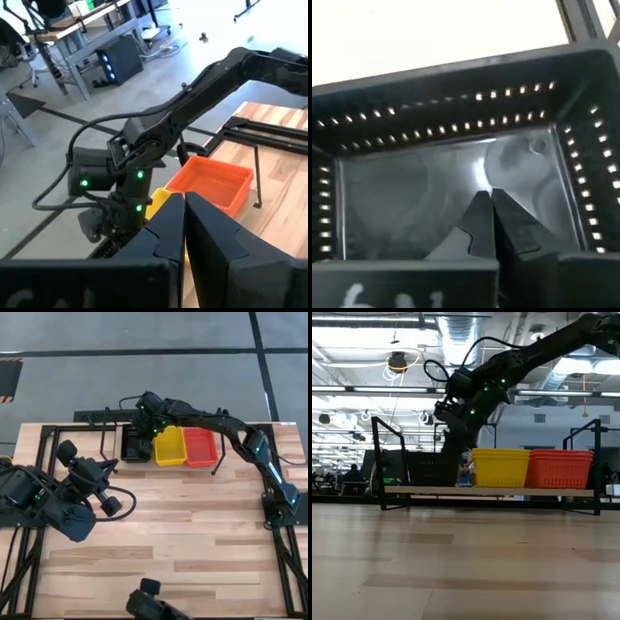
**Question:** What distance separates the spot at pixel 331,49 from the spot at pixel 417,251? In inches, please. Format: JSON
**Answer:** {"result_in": 8.0}

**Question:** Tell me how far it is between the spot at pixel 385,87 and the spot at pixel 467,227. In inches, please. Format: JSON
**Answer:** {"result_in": 2.9}

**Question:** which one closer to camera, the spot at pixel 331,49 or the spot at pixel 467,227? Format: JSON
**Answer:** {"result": "spot at pixel 467,227"}

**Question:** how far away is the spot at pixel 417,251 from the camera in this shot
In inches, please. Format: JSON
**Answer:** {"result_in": 5.7}

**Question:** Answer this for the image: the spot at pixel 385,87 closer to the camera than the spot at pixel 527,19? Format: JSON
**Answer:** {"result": true}

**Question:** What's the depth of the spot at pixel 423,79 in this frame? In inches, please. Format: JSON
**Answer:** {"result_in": 4.6}

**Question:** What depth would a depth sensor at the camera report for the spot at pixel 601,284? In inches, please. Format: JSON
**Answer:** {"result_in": 1.4}

